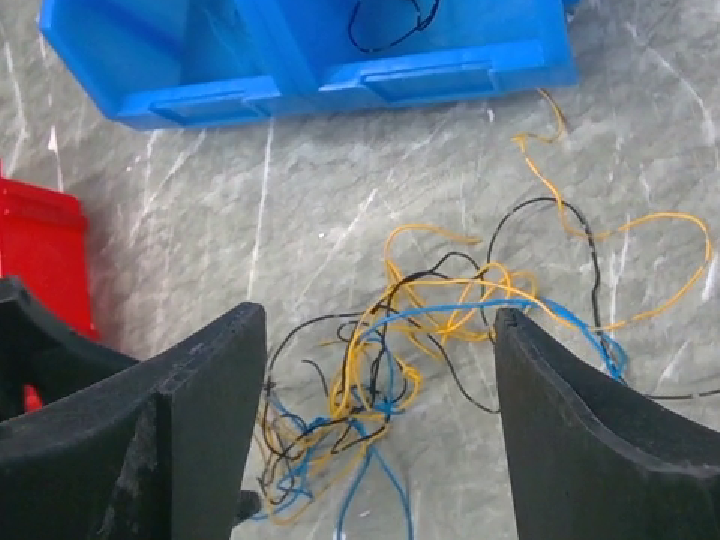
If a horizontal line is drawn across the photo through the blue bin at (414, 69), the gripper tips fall below it.
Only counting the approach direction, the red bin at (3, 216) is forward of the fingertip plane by 20.3 cm.
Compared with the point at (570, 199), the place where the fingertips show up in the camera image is lower.
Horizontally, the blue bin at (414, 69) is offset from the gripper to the right.
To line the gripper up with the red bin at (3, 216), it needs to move 25.9 cm to the left.
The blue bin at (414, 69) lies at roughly 35.2 cm from the camera.
